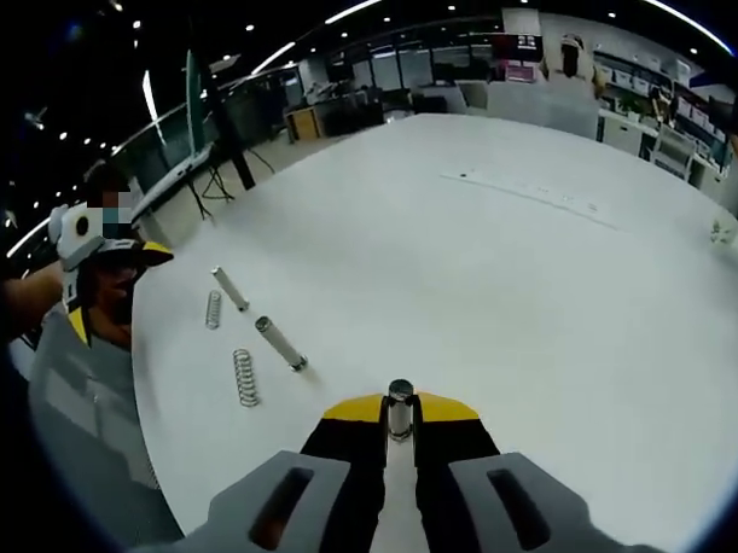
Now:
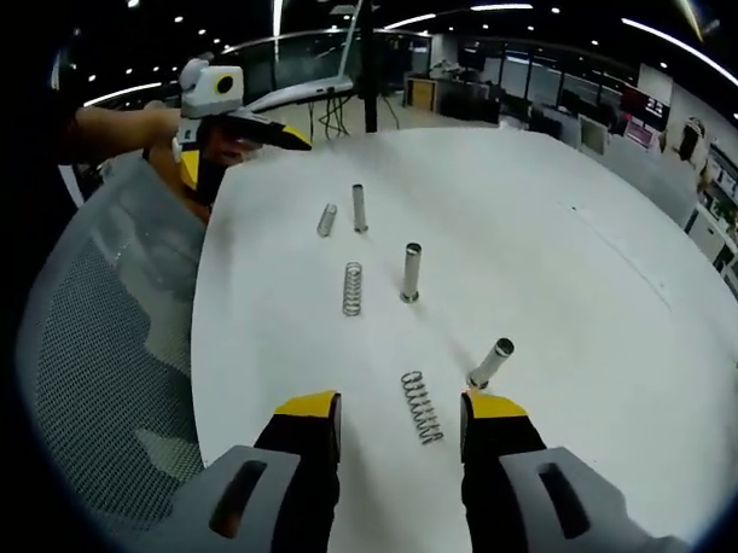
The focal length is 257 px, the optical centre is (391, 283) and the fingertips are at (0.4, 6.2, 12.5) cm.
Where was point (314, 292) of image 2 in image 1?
[217, 393]
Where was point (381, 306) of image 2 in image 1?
[275, 384]
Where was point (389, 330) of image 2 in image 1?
[287, 407]
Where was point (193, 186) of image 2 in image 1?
[85, 345]
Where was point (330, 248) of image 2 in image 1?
[221, 339]
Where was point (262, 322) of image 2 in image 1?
[187, 436]
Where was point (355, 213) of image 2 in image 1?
[229, 295]
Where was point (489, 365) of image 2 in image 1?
[389, 417]
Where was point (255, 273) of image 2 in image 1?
[172, 390]
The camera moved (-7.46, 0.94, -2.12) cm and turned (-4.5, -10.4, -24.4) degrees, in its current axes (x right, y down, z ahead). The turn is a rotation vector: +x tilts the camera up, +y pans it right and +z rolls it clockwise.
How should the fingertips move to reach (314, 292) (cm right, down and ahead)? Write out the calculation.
Match in image 1: (217, 393)
Lens distortion: too large to triangulate
Estimated depth ≈ 23.3 cm
Right of the camera ≈ -7.2 cm
Down from the camera ≈ 0.9 cm
From the fingertips = (right, down, depth) − fingertips = (-7.2, 0.9, 23.3) − (0.4, 6.2, 12.5) = (-7.6, -5.3, 10.8) cm
Is that point where the fingertips would close? no
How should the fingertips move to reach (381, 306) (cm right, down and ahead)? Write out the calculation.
Match in image 1: (275, 384)
Lens distortion: too large to triangulate
Estimated depth ≈ 22.4 cm
Right of the camera = (x − centre x) × depth ÷ focal length = (381 − 391) × 22.4 ÷ 257 = -0.9 cm
Down from the camera = (y − centre y) × depth ÷ focal length = (306 − 283) × 22.4 ÷ 257 = 2.0 cm
From the fingertips = (right, down, depth) − fingertips = (-0.9, 2.0, 22.4) − (0.4, 6.2, 12.5) = (-1.3, -4.2, 9.9) cm
Is that point where the fingertips would close? no
